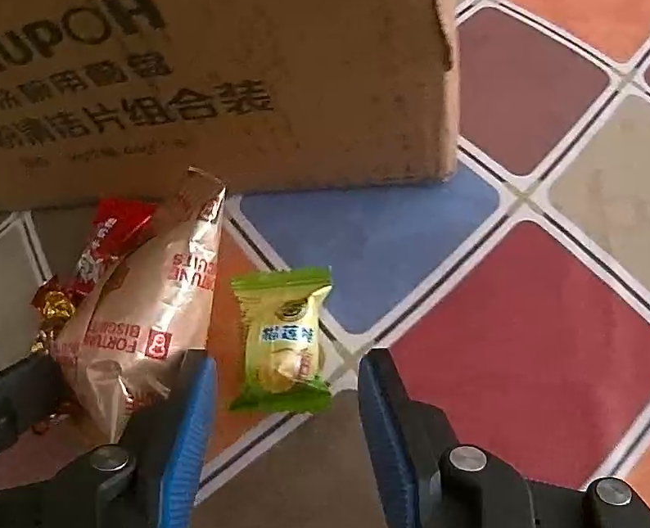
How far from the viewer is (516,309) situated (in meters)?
0.139

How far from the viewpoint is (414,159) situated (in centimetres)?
14.6

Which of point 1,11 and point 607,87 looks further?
point 607,87

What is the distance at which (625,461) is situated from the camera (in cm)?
11.3

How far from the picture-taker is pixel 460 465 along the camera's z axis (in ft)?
0.251

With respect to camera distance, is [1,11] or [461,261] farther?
[461,261]

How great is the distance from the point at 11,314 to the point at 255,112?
0.136 metres

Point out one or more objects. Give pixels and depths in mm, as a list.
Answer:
- tan biscuit pack (149, 311): 114 mm
- red candy packet (108, 237): 158 mm
- table (648, 188): 144 mm
- green-yellow packet (284, 340): 134 mm

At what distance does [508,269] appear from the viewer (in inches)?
5.71

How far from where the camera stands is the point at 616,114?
15.9 centimetres

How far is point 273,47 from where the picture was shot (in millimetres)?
106

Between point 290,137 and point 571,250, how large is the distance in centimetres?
9.2

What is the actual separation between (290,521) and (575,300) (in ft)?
0.336

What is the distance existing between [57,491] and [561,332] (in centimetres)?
12.9

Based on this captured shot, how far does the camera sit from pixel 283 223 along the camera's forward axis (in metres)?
0.168

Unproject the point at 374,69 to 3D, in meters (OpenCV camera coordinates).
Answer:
(0.012, -0.045, 0.112)

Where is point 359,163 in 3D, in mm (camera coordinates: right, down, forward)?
(11, -30, 149)

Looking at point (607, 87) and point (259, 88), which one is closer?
point (259, 88)
